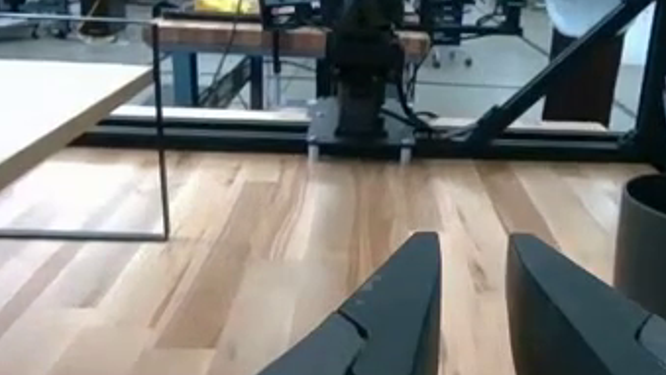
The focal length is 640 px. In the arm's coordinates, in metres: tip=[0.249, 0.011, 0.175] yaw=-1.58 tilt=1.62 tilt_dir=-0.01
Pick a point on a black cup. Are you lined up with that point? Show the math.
Black cup: pixel (659, 275)
Where the gripper would land if lowered straight down: below the picture
Gap right in the picture ≈ 0.114 m
Gap up in the picture ≈ 0.193 m
Picture right, in the arm's axes = (cos(yaw), sin(yaw)) = (cos(-1.58), sin(-1.58)) = (-0.009, -1.000)
Picture up, in the arm's axes = (-sin(yaw), cos(yaw)) = (1.000, -0.009)
Move = gap right · picture right + gap up · picture up = 0.114 · (-0.009, -1.000) + 0.193 · (1.000, -0.009) = (0.192, -0.116) m
New position = tip + move = (0.249, 0.011) + (0.192, -0.116) = (0.441, -0.105) m
Length of the move = √(0.192² + (-0.116)²) = 0.224 m
Lined up (within 0.02 m)? 0.224 ≥ 0.02, so no
